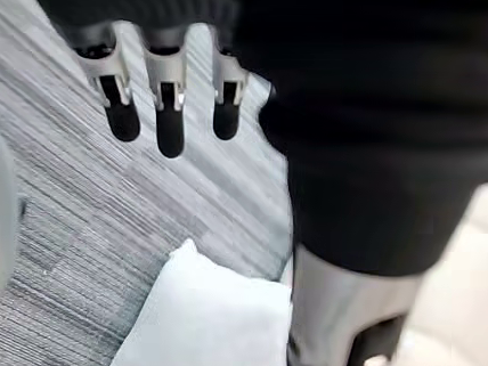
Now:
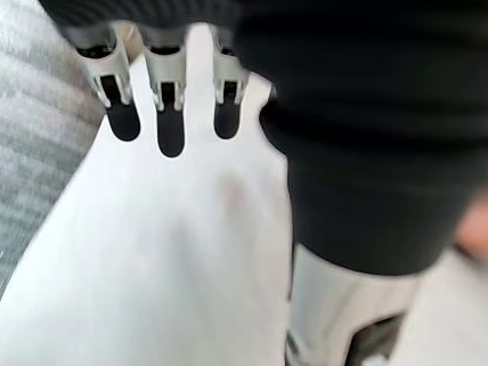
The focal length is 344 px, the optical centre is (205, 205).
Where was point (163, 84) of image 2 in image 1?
on the gripper
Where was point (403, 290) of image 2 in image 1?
on the gripper
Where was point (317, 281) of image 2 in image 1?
on the gripper
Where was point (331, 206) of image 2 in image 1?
on the gripper
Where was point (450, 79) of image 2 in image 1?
on the gripper
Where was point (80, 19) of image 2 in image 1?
on the gripper
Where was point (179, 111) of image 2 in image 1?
on the gripper
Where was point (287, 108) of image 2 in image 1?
on the gripper
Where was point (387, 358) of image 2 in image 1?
on the gripper
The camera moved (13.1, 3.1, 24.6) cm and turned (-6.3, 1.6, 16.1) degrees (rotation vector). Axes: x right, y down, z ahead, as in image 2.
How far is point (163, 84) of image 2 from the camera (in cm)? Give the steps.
Same point in image 1: it moves with the camera, so can't triangulate
Depth by eye: about 15.3 cm
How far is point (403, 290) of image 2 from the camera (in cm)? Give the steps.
Same point in image 1: it moves with the camera, so can't triangulate
Depth by eye: about 6.6 cm
